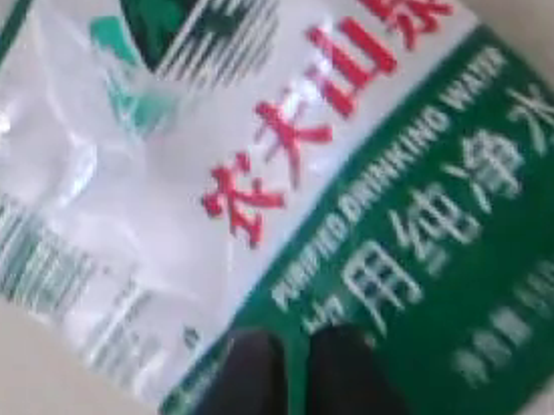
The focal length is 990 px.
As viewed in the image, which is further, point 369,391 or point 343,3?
point 343,3

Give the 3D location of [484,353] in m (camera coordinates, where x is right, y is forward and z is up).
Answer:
(0.026, 0.125, -0.018)

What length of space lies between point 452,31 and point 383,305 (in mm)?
36

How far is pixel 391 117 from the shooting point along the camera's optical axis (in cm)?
12.6

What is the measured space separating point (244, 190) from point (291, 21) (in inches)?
0.92

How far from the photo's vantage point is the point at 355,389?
101mm

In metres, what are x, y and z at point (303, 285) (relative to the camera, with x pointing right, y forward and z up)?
(0.003, 0.129, -0.010)

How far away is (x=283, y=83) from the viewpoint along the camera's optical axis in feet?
0.427

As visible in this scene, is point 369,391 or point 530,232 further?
point 530,232

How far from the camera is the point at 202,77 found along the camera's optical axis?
134 millimetres

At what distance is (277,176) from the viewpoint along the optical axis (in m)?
0.131

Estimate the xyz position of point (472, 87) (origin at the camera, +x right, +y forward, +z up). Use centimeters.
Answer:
(2.5, 12.5, 1.5)

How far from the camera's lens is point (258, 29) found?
131 mm

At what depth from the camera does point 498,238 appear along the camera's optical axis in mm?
124

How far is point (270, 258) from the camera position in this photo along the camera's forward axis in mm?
132

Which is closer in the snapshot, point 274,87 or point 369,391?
point 369,391

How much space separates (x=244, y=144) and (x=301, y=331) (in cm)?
2.6

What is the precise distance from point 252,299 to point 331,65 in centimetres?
3.3

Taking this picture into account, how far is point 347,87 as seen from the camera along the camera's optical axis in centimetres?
12.7
